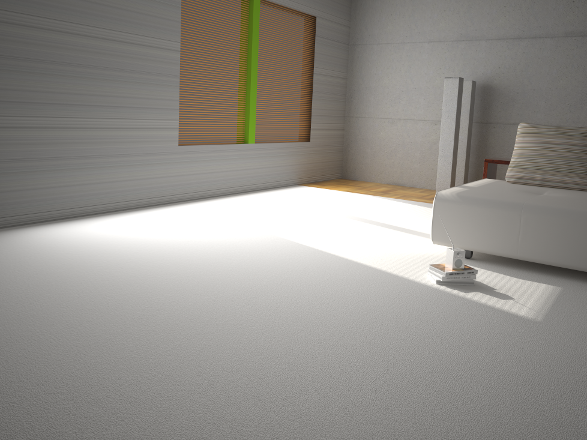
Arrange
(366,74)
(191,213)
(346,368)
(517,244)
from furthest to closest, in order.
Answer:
1. (366,74)
2. (191,213)
3. (517,244)
4. (346,368)

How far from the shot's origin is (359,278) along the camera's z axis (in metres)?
3.66

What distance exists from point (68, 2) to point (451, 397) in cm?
455

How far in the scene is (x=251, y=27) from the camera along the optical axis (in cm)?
681

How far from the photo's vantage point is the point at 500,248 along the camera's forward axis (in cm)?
407

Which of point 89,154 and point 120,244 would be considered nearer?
point 120,244

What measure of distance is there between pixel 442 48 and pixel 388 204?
2.93 m

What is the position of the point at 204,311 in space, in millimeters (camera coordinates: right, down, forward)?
(-485, 497, 2957)

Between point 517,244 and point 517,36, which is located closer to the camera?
point 517,244

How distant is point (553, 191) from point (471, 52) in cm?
382

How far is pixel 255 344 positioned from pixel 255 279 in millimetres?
987

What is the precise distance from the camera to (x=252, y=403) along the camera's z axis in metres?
2.07

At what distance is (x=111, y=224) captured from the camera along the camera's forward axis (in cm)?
495

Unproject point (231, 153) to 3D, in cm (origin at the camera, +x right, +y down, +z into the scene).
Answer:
(-80, -86, 686)

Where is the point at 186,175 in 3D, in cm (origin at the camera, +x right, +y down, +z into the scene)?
(-127, -53, 626)

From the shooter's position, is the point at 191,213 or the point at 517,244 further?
the point at 191,213

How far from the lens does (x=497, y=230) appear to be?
406cm

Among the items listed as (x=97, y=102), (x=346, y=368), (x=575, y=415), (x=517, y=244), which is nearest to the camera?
(x=575, y=415)

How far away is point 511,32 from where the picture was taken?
742cm

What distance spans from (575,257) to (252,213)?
125 inches

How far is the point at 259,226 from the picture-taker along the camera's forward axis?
517 centimetres

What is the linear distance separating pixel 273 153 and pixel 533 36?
13.2 ft

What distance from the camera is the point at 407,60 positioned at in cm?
835
